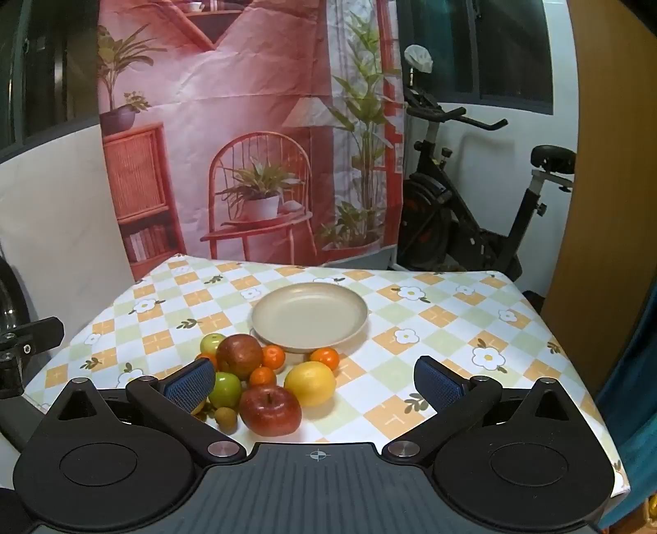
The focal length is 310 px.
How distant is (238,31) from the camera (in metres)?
0.767

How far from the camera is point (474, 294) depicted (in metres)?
0.581

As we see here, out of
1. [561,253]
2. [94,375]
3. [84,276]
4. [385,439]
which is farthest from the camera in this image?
[84,276]

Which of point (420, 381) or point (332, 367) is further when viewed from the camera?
point (332, 367)

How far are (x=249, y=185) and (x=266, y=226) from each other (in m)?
0.182

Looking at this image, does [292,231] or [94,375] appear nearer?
[94,375]

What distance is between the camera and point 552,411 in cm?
6.4

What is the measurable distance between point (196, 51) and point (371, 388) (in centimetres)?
109.5

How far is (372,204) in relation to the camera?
1.392 metres

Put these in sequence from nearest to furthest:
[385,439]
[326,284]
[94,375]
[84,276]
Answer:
[385,439] → [94,375] → [326,284] → [84,276]

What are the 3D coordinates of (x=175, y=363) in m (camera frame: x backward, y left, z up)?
(-0.449, 0.224, -0.122)

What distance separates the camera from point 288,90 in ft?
3.183

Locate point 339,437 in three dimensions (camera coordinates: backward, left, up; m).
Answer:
(-0.329, -0.030, -0.175)

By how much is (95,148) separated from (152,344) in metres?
1.009

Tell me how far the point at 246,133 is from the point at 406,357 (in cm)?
92.3

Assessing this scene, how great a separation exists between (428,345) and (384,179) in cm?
109.1

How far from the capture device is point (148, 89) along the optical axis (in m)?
0.728

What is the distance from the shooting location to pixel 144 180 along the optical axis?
858 mm

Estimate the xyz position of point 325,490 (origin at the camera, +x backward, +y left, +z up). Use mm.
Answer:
(-47, -2, -36)

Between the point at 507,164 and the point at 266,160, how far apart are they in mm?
1152

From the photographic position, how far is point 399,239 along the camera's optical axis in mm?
1645

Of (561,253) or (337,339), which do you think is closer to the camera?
(337,339)

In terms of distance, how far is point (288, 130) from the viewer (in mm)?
1045
